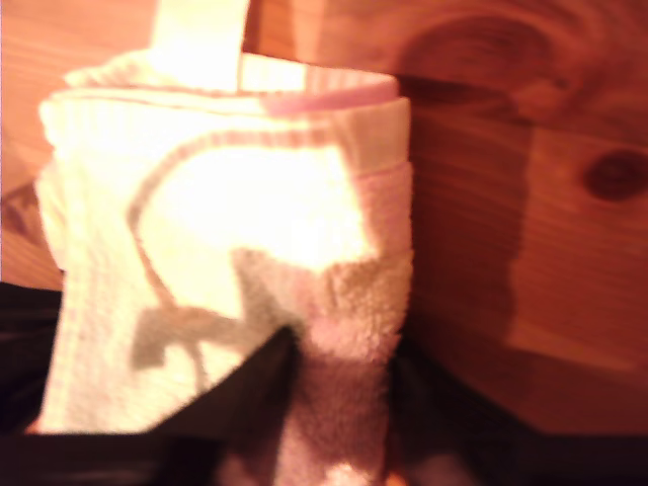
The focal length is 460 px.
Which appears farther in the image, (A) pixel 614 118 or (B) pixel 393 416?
(B) pixel 393 416

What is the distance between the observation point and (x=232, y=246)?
0.413 feet

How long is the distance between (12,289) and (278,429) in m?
0.109

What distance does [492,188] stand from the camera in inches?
4.32

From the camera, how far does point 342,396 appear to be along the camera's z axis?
116 mm

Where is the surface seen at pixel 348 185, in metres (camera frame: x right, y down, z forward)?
(0.004, -0.013, 0.103)

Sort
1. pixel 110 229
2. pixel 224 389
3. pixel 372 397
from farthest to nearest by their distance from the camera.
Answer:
pixel 110 229, pixel 372 397, pixel 224 389

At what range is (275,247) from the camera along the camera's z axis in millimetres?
116

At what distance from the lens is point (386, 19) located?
0.369ft

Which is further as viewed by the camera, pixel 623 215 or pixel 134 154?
pixel 134 154

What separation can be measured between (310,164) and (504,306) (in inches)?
2.35

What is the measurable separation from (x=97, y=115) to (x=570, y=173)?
127 mm

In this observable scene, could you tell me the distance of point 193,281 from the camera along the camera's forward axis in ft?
0.458

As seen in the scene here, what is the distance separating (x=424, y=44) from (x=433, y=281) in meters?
0.059

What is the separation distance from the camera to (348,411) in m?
0.117

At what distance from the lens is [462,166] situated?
11.2cm

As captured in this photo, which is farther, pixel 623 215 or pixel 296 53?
pixel 296 53

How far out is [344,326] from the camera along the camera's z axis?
0.111 metres

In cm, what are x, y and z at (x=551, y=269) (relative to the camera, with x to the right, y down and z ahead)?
(5.1, 0.6, 10.8)

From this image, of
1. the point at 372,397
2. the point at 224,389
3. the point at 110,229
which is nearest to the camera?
the point at 224,389

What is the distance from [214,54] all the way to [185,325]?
8.1 centimetres

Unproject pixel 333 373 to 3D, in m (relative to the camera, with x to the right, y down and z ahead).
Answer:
(0.001, 0.032, 0.114)
